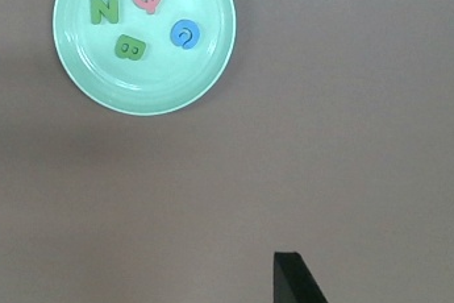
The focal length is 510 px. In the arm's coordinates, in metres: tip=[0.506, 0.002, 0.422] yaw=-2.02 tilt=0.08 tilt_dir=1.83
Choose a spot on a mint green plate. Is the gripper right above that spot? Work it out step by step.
Mint green plate: at (144, 23)
Where the gripper would land: (165, 68)
Gap right in the picture ≈ -0.024 m
Gap up in the picture ≈ 0.052 m
Picture right, in the arm's axes = (cos(yaw), sin(yaw)) = (cos(-2.02), sin(-2.02)) = (-0.434, -0.901)
Picture up, in the arm's axes = (-sin(yaw), cos(yaw)) = (0.901, -0.434)
Move = gap right × picture right + gap up × picture up = -0.024 × (-0.434, -0.901) + 0.052 × (0.901, -0.434) = (0.057, -0.001) m
Goal = tip + move = (0.506, 0.002) + (0.057, -0.001) = (0.563, 0.001) m
Length of the move = √(0.057² + (-0.001)²) = 0.057 m
Lined up (within 0.02 m)? 0.057 ≥ 0.02, so no
